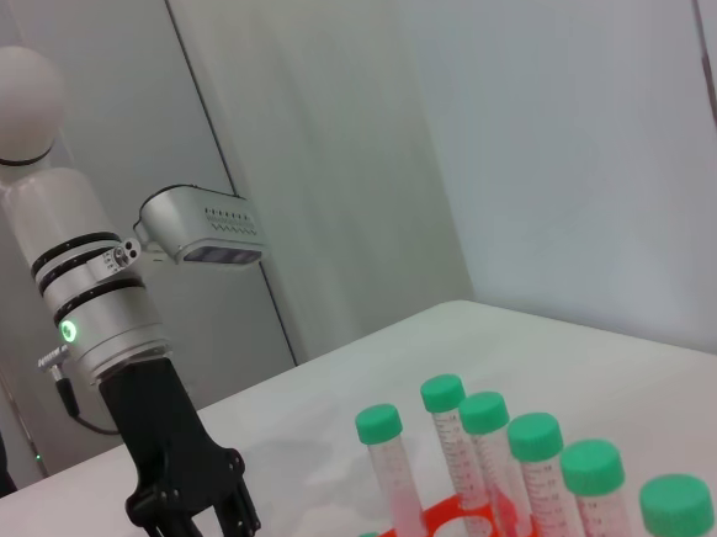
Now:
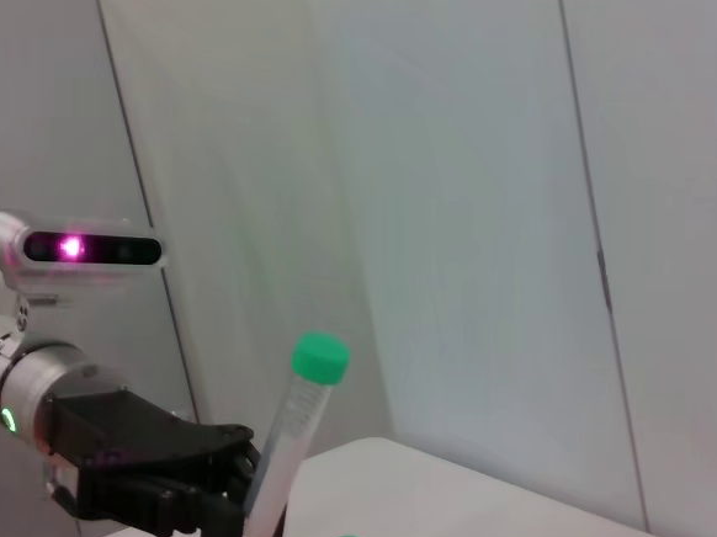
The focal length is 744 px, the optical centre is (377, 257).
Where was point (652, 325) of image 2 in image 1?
out of view
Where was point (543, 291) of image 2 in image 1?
[637, 116]
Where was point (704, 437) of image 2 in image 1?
out of view
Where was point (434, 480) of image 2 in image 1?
[522, 334]
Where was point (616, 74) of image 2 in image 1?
out of view
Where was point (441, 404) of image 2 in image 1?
[524, 258]
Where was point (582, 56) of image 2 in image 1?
out of view
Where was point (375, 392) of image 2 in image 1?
[450, 258]
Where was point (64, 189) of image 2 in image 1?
[116, 85]
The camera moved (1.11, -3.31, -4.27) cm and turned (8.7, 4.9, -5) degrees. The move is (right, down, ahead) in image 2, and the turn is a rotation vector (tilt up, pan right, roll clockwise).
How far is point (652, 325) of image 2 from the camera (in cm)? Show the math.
Match in image 1: out of view, so can't triangulate
Depth ≈ 55.0 cm
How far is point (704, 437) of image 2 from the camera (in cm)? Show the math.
Match in image 1: out of view, so can't triangulate
Depth ≈ 52.9 cm
